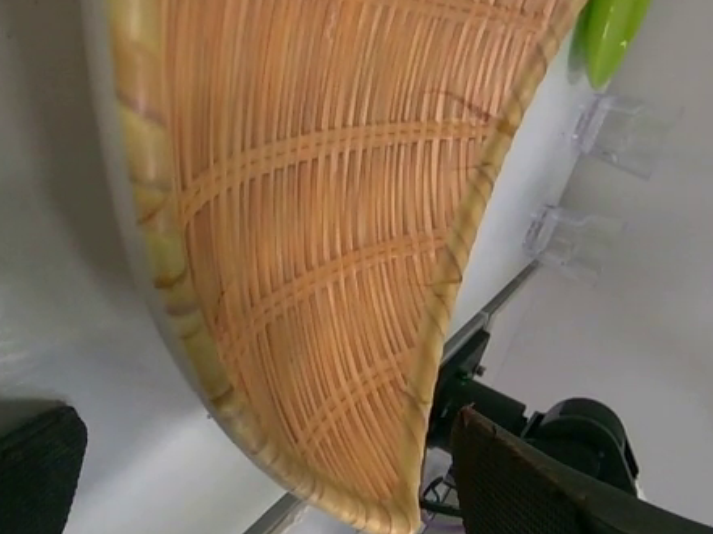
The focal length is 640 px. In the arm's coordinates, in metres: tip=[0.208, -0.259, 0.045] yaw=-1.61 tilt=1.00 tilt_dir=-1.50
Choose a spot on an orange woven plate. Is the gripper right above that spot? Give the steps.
Orange woven plate: pixel (322, 104)
Going straight down, the gripper lands at: (253, 412)
Offset right in the picture ≈ 0.065 m
Offset up in the picture ≈ 0.045 m
Picture right, in the arm's axes = (cos(yaw), sin(yaw)) = (cos(-1.61), sin(-1.61)) = (-0.039, -0.999)
Picture up, in the arm's axes = (-sin(yaw), cos(yaw)) = (0.999, -0.039)
Move = offset right × picture right + offset up × picture up = 0.065 × (-0.039, -0.999) + 0.045 × (0.999, -0.039) = (0.042, -0.067) m
Goal = tip + move = (0.208, -0.259) + (0.042, -0.067) = (0.250, -0.326) m
Distance to move = √(0.042² + (-0.067)²) = 0.079 m
Lined up (within 0.02 m)? 0.079 ≥ 0.02, so no
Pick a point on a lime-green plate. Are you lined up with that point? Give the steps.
Lime-green plate: pixel (616, 8)
Going straight down, the gripper lands at: (253, 412)
Offset right in the picture ≈ 0.396 m
Offset up in the picture ≈ -0.012 m (measured parallel to the ground, though from here the point appears above the landing spot)
Picture right, in the arm's axes = (cos(yaw), sin(yaw)) = (cos(-1.61), sin(-1.61)) = (-0.039, -0.999)
Picture up, in the arm's axes = (-sin(yaw), cos(yaw)) = (0.999, -0.039)
Move = offset right × picture right + offset up × picture up = 0.396 × (-0.039, -0.999) + (-0.012) × (0.999, -0.039) = (-0.027, -0.395) m
Goal = tip + move = (0.208, -0.259) + (-0.027, -0.395) = (0.181, -0.654) m
Distance to move = √((-0.027)² + (-0.395)²) = 0.396 m
Lined up (within 0.02 m)? 0.396 ≥ 0.02, so no
